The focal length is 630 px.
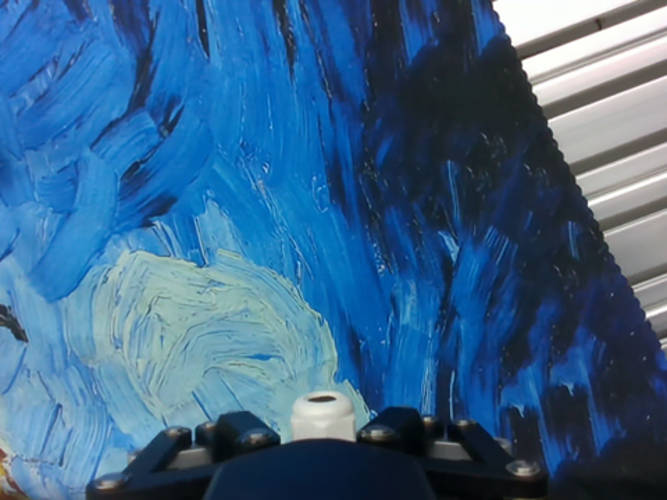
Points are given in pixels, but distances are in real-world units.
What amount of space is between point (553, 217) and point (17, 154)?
33.3 cm

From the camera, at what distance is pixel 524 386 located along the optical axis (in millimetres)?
398

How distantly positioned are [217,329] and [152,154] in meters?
0.116

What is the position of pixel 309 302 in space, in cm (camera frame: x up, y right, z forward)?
(-3.3, -1.5, 39.4)

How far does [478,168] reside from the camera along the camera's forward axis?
0.388 meters

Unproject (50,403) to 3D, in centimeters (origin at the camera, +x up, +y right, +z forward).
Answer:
(-9.7, -17.8, 39.8)

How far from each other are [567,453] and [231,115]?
29.8 cm

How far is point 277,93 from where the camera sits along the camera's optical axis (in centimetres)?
38.4

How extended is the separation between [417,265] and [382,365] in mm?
67

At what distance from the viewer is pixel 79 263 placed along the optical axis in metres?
0.391

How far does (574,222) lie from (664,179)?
6.1 centimetres

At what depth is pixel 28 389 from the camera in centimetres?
39.8

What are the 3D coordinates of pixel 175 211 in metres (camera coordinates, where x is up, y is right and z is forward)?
(0.024, -0.098, 0.389)

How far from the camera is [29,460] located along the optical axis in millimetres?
388

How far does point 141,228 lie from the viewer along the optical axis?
15.36 inches

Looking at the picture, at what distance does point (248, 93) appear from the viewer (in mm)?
384

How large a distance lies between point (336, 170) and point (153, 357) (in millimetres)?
165

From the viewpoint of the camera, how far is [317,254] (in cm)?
39.2
